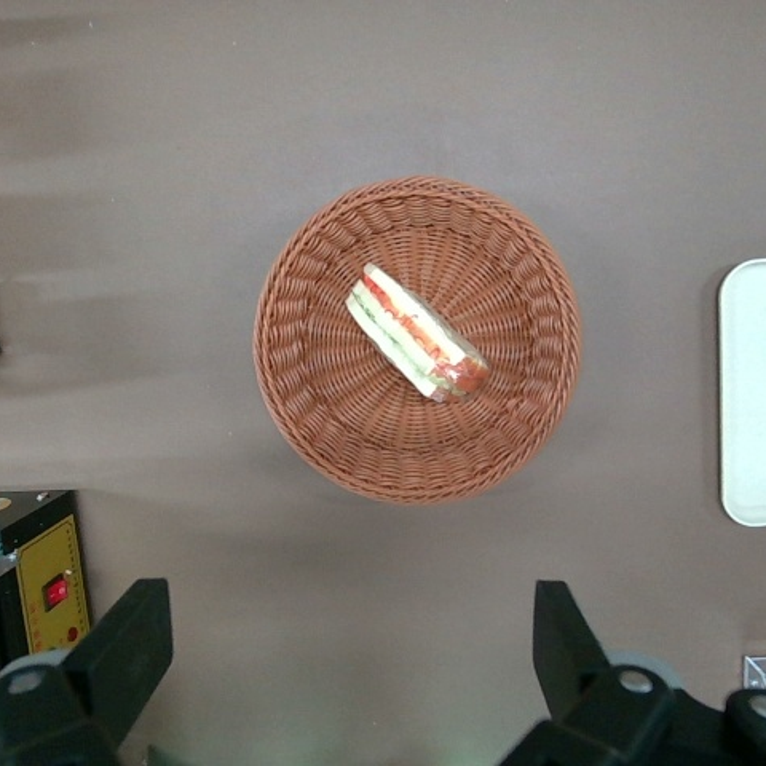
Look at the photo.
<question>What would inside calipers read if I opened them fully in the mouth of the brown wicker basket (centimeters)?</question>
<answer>27.6</answer>
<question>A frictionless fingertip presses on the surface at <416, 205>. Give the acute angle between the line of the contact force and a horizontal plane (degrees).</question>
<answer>27</answer>
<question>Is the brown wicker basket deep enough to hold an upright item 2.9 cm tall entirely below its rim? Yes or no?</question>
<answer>Yes</answer>
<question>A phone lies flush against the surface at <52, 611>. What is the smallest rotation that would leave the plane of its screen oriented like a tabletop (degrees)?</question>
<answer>89</answer>
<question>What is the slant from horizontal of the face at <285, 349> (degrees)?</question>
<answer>56</answer>
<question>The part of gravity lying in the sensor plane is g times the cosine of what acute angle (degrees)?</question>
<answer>81</answer>
